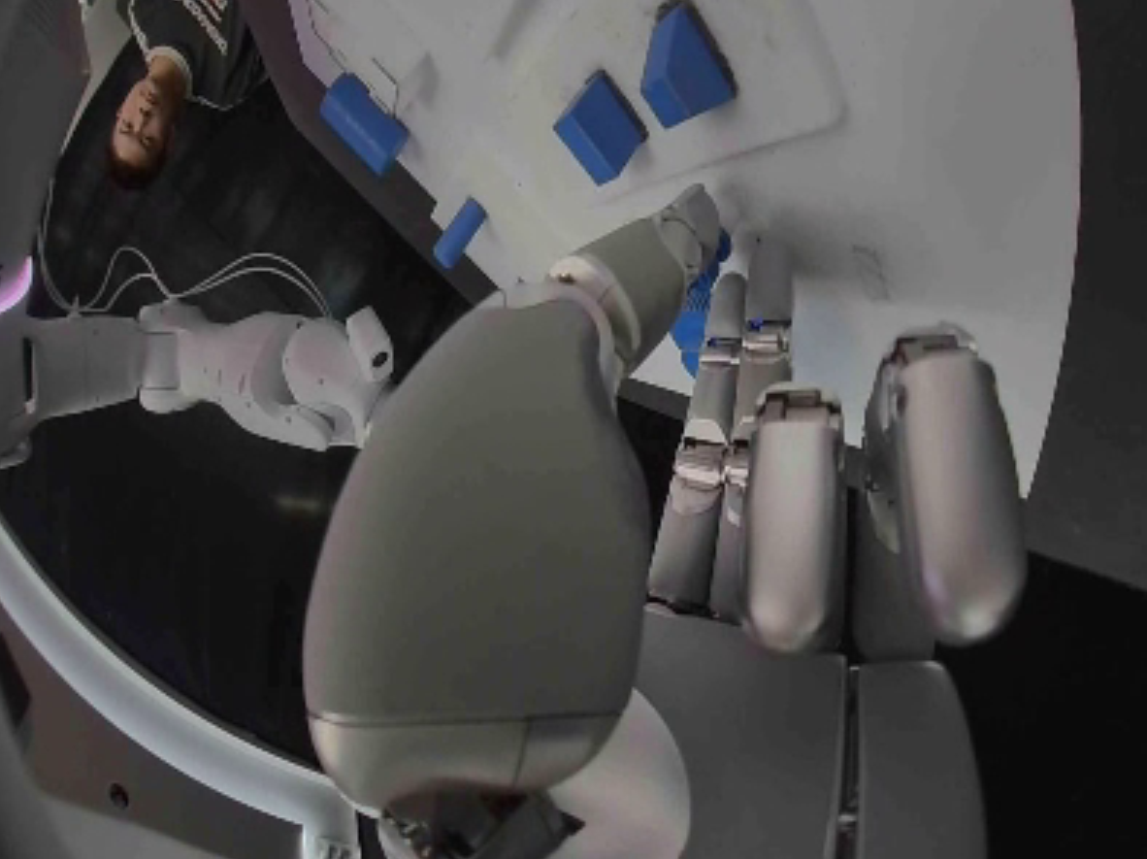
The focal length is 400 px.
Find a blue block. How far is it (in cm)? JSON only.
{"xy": [685, 74], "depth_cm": 7.5}
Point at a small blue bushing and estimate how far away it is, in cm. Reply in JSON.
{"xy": [598, 126], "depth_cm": 10.4}
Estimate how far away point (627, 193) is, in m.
0.14
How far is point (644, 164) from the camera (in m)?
0.12
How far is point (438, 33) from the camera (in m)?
0.14
